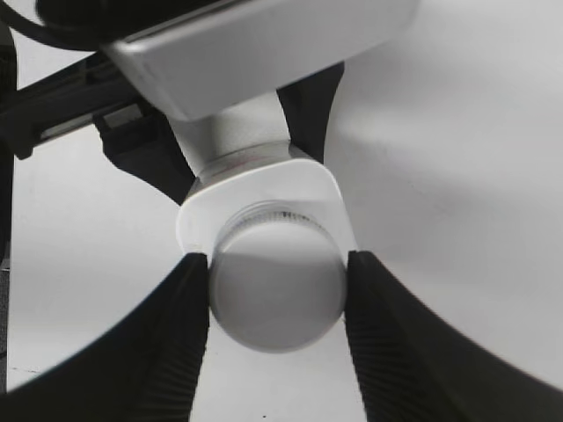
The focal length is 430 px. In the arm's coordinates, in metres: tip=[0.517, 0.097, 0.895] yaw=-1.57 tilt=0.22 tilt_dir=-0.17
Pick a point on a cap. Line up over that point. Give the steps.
Cap: at (277, 285)
Where the gripper would land: (279, 285)
Error right in the image ~ -0.001 m
Error up in the image ~ 0.001 m
Image right, in the arm's axes = (cos(yaw), sin(yaw)) = (cos(-1.57), sin(-1.57)) = (0.001, -1.000)
Image up, in the arm's axes = (-sin(yaw), cos(yaw)) = (1.000, 0.001)
Move = error right * image right + error up * image up = -0.001 * (0.001, -1.000) + 0.001 * (1.000, 0.001) = (0.001, 0.001) m
New position = tip + move = (0.517, 0.097) + (0.001, 0.001) = (0.518, 0.098) m
Length of the move = sqrt(0.001**2 + 0.001**2) = 0.001 m
Lined up before moving (within 0.02 m)? 0.001 < 0.02, so yes
